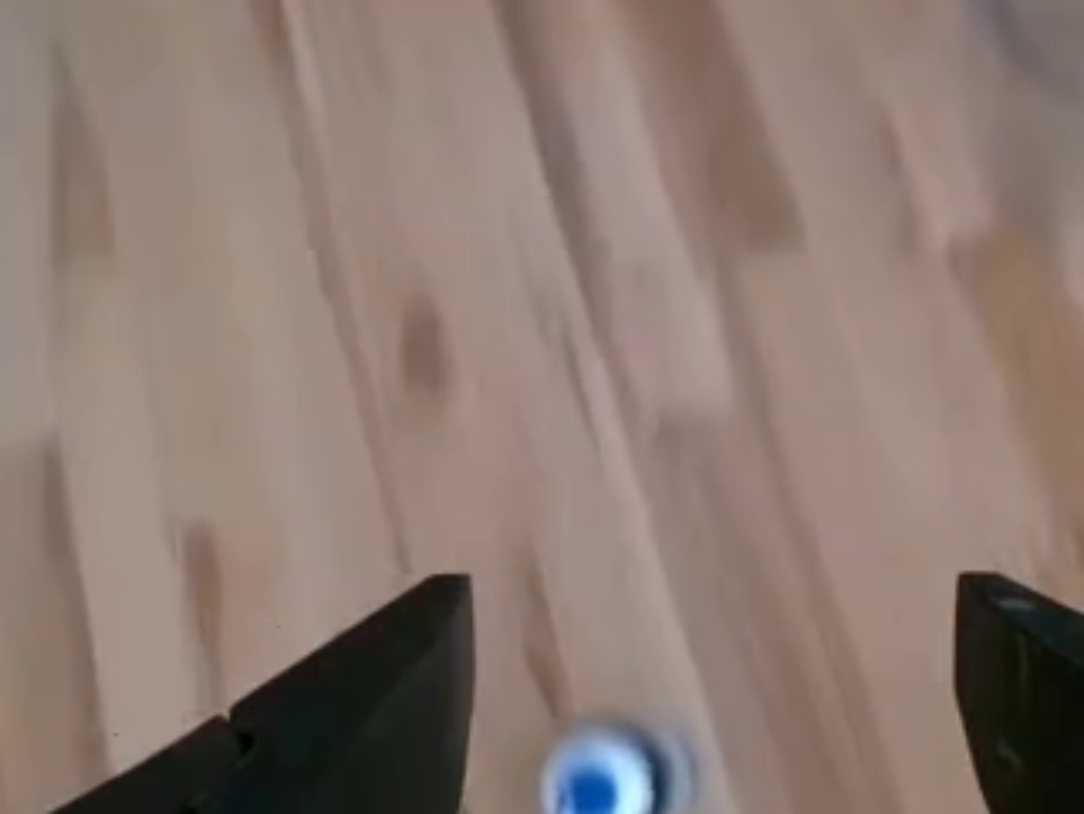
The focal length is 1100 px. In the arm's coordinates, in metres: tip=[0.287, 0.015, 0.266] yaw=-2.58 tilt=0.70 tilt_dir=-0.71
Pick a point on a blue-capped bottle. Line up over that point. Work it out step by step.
Blue-capped bottle: at (599, 785)
Going straight down, the gripper lands at: (854, 723)
Gap right in the picture ~ -0.060 m
Gap up in the picture ~ -0.019 m
Picture right, in the arm's axes = (cos(yaw), sin(yaw)) = (cos(-2.58), sin(-2.58)) = (-0.846, -0.533)
Picture up, in the arm's axes = (-sin(yaw), cos(yaw)) = (0.533, -0.846)
Move = gap right * picture right + gap up * picture up = -0.060 * (-0.846, -0.533) + (-0.019) * (0.533, -0.846) = (0.041, 0.048) m
Goal = tip + move = (0.287, 0.015) + (0.041, 0.048) = (0.328, 0.063) m
Distance to move = sqrt(0.041**2 + 0.048**2) = 0.063 m
Already lined up (within 0.02 m)? 0.063 >= 0.02, so no
